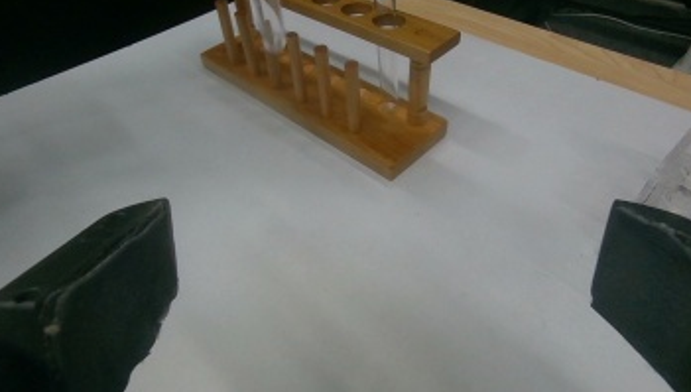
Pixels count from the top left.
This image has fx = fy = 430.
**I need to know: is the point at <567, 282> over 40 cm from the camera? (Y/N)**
N.

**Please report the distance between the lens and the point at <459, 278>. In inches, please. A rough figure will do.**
10 in from the camera.

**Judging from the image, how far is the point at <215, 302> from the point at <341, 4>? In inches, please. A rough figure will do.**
I'd say 9 in.

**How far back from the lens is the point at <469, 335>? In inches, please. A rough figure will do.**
Somewhere near 9 in.

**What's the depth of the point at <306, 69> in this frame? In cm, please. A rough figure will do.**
That's 38 cm.

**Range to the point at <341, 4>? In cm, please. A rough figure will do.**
Maybe 31 cm.

